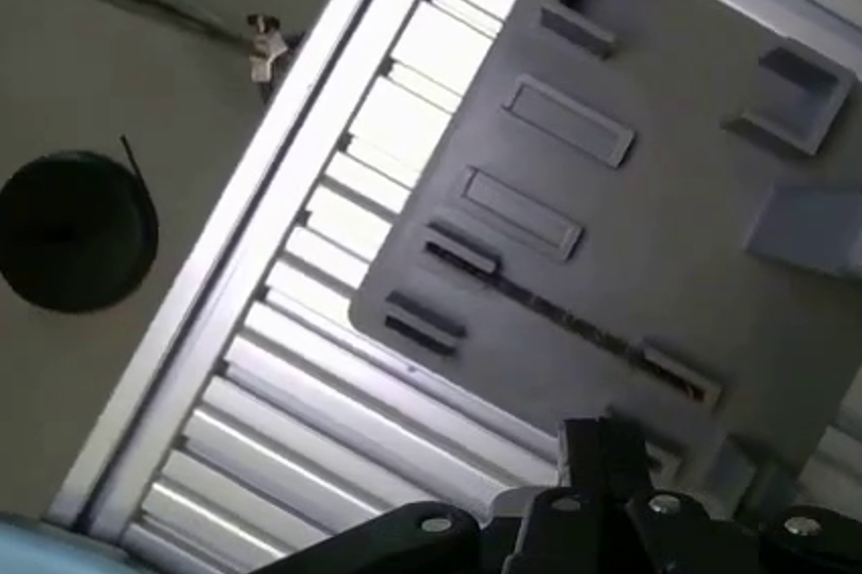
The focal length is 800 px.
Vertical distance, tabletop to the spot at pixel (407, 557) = 26.3 cm.
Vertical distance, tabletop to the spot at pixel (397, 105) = 0.0 cm.
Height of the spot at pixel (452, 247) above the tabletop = 3.0 cm.
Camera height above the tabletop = 36.7 cm.
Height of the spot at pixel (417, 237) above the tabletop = 2.0 cm.
